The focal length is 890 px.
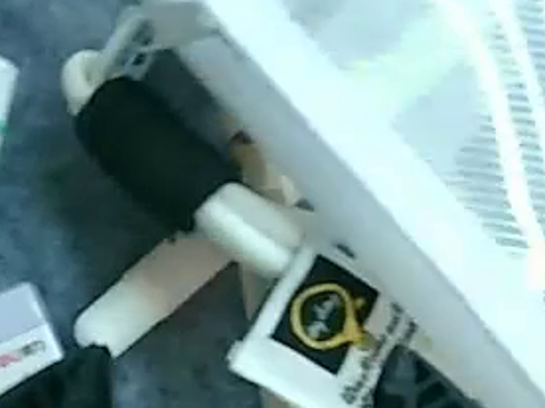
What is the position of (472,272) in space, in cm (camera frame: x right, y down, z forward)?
(3.0, 1.0, 13.7)

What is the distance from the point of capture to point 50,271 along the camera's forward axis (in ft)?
0.58

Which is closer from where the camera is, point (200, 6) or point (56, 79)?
point (200, 6)

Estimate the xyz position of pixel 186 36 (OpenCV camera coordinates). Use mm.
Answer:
(-14, -27, 143)

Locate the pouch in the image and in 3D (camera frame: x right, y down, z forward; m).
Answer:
(322, 328), at (0.009, 0.022, 0.156)

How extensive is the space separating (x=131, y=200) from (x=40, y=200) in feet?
0.06

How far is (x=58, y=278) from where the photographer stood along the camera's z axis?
17.6 cm

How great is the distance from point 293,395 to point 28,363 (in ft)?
0.16

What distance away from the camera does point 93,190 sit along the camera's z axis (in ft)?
0.59

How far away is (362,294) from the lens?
0.16 metres

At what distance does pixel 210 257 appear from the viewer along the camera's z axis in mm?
172

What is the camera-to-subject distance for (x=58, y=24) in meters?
0.18

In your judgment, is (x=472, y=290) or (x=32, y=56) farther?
(x=32, y=56)

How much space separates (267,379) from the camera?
0.506 ft

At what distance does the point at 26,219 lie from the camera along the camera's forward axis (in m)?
0.18

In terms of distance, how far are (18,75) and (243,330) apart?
7.0cm

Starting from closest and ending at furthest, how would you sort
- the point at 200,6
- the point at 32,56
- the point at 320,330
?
the point at 200,6, the point at 320,330, the point at 32,56
